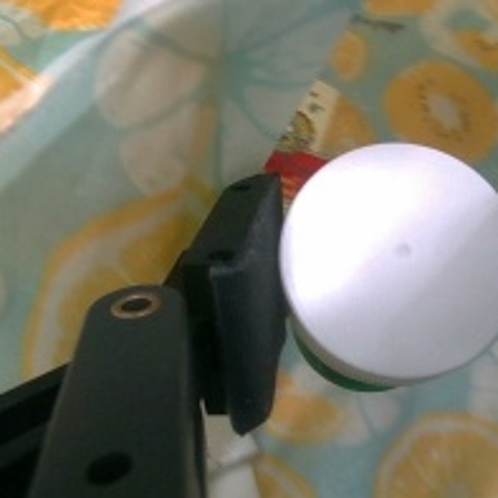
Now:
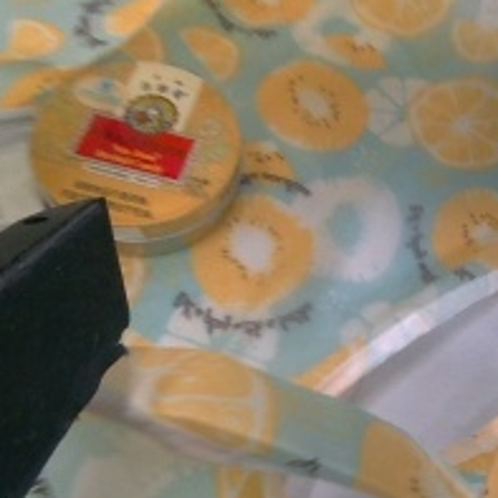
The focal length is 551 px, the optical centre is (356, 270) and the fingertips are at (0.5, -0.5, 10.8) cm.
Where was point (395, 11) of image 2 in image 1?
out of view
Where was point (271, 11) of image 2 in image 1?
[397, 0]
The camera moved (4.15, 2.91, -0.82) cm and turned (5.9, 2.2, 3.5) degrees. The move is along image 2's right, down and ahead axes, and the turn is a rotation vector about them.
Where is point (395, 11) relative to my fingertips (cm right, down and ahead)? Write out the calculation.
Same point in image 1: out of view, so can't triangulate
Depth: about 26.5 cm
Right of the camera = (x - centre x) * depth / focal length = (395 - 356) * 26.5 / 551 = 1.9 cm
Down from the camera = (y - centre y) * depth / focal length = (11 - 270) * 26.5 / 551 = -12.5 cm
From the fingertips = (right, down, depth) - fingertips = (1.9, -12.5, 26.5) - (0.5, -0.5, 10.8) = (1.4, -12.0, 15.7) cm
Would the fingertips close on that exact spot? no
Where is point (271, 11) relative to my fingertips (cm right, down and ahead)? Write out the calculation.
Same point in image 1: (397, 0)
Lens distortion: small
With the camera's turn undone = (397, 0) rotated by (-5.9, -2.2, -3.5) degrees = (360, 66)
Disparity in x = 360 - 271 = 89 px
Pixels from centre = 360 - 356 = 4 px
Depth = (focal length * move right - pixels from centre * move ahead) / disparity = (551 * 4.15 - 4 * (-0.82)) / 89 = (2286.65 - (-3.28)) / 89 = 2289.93 / 89 = 25.7 cm
Right of the camera = (x - centre x) * depth / focal length = (271 - 356) * 25.7 / 551 = -4.0 cm
Down from the camera = (y - centre y) * depth / focal length = (11 - 270) * 25.7 / 551 = -12.1 cm
From the fingertips = (right, down, depth) - fingertips = (-4.0, -12.1, 25.7) - (0.5, -0.5, 10.8) = (-4.5, -11.6, 14.9) cm
Would the fingertips close on that exact spot? no
